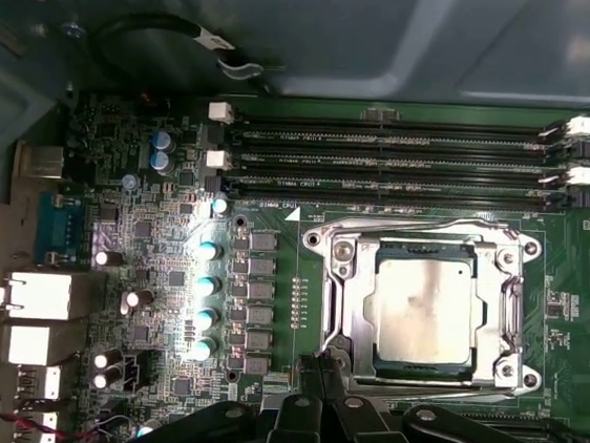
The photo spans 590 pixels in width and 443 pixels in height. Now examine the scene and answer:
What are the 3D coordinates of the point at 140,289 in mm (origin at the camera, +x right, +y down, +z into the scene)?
(-68, 30, 181)

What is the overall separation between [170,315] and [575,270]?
6.95 inches

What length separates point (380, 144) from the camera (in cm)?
18.2

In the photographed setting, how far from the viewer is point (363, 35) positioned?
5.60 inches

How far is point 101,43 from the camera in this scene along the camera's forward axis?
13.8 centimetres

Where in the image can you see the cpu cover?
(507, 287)

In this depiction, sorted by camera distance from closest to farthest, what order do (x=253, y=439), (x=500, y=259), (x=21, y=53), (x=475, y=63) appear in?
1. (x=253, y=439)
2. (x=21, y=53)
3. (x=475, y=63)
4. (x=500, y=259)

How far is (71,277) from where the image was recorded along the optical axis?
153 mm

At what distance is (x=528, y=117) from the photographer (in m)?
0.18

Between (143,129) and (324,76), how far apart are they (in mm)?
84

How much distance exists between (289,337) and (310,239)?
0.04m

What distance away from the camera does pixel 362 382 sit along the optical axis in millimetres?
170

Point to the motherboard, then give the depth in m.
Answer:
(150,287), 0.181 m

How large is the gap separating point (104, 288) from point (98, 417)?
0.171 ft

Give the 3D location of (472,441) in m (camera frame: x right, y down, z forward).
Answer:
(0.039, 0.049, 0.090)

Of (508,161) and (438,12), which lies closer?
(438,12)

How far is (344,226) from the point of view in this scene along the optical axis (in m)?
0.18

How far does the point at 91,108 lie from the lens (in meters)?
0.19

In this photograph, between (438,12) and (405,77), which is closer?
(438,12)
